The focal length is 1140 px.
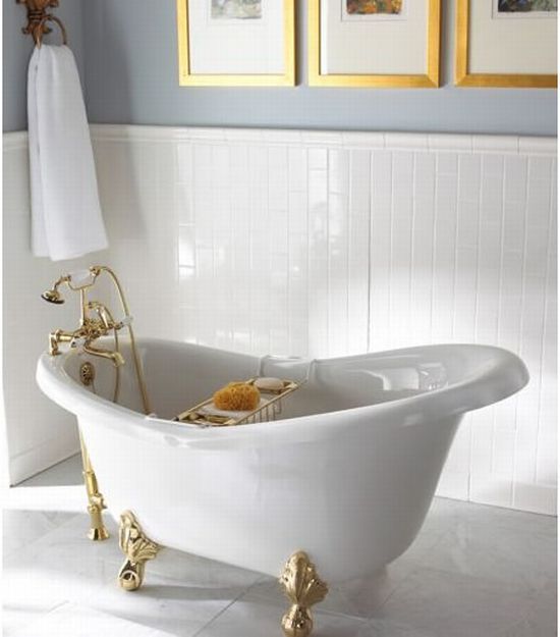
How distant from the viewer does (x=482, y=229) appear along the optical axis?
367 cm

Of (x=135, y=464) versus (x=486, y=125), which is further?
(x=486, y=125)

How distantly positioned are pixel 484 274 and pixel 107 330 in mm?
1230

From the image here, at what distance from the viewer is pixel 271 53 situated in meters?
3.88

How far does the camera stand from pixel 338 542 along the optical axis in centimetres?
289

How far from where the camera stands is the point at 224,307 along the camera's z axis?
13.6ft

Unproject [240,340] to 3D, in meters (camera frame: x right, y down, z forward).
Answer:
(-0.14, 0.08, 4.16)

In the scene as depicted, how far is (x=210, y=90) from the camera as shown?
4.03 metres

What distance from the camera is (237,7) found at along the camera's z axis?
153 inches

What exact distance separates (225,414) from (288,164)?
3.64 ft

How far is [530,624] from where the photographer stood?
305cm

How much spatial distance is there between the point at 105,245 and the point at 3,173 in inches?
17.8

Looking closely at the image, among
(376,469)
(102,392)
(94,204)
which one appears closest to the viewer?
(376,469)

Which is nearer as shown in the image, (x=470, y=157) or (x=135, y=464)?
(x=135, y=464)

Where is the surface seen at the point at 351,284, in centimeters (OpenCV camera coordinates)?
(24, -11, 390)

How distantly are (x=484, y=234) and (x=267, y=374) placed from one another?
847mm

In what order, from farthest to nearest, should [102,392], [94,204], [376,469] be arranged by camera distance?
[94,204], [102,392], [376,469]

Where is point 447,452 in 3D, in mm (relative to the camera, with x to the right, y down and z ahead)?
(440, 351, 3008)

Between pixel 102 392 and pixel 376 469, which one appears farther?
pixel 102 392

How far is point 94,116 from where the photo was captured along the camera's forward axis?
427 centimetres

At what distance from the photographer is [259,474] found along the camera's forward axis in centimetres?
282

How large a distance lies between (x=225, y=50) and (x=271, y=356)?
1.15 meters

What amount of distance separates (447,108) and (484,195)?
30cm
